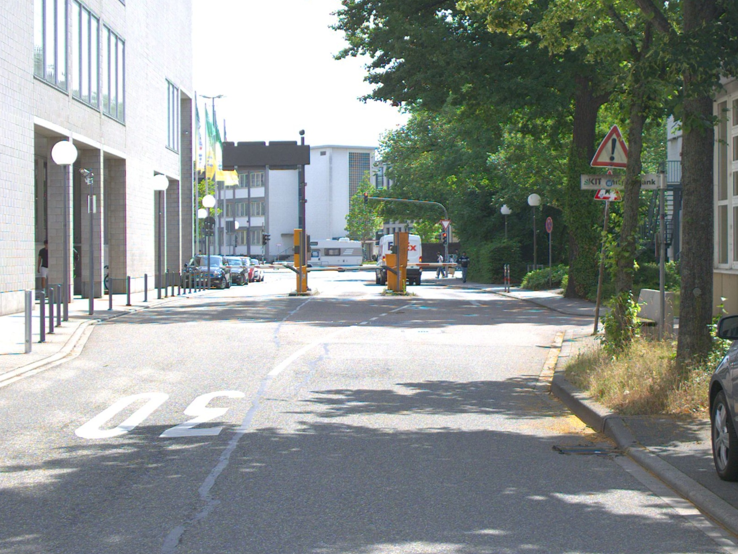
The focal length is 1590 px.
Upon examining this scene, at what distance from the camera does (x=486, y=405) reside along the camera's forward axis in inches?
632

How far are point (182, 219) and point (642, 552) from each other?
6513cm

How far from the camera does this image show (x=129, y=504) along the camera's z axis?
9676mm

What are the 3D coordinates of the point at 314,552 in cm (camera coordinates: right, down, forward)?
(-28, 140, 812)

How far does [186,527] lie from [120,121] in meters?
44.2

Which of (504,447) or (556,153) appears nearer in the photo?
(504,447)

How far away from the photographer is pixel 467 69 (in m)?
41.8

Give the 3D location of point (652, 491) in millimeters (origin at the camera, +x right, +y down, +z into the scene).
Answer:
(1881, 1413, 10585)

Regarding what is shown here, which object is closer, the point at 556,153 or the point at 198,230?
the point at 556,153

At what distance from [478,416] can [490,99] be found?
29.4 meters

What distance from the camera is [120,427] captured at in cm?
1392

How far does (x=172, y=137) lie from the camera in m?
64.7

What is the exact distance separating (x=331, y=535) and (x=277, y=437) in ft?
14.8

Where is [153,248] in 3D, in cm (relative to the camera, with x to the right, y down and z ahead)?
(-807, -104, 5949)

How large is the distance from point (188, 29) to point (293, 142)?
49.2 feet

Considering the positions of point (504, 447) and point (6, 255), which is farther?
point (6, 255)

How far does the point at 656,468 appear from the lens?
11.6 meters

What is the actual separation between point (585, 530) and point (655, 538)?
15.5 inches

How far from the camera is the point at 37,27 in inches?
1548

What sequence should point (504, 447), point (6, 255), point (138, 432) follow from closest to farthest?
point (504, 447) < point (138, 432) < point (6, 255)

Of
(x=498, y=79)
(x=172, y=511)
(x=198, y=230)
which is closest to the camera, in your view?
(x=172, y=511)

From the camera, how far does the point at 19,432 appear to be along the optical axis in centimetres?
1374

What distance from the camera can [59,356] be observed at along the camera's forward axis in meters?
22.5
